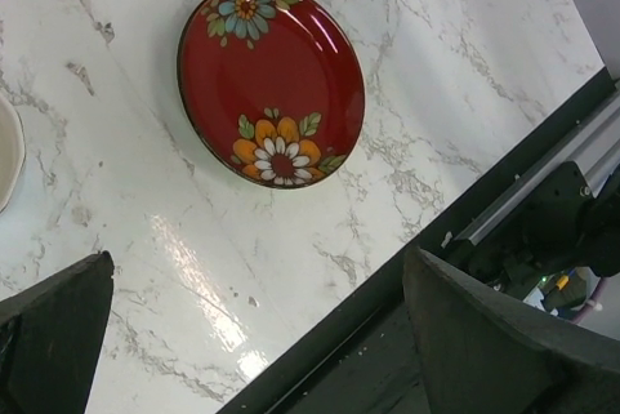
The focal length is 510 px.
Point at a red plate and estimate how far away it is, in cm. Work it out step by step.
Position in the image: (271, 83)
Edge pixels: (196, 9), (345, 158)
Span in the image = √((345 − 196)² + (158 − 9)²) = 211 px
Actual span ≈ 15.7 cm
Distance = focal length × actual span / span in the image = 510 × 15.7 / 211 = 37.9 cm
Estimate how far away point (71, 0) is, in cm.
34.9
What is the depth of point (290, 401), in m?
0.383
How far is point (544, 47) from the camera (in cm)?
55.4
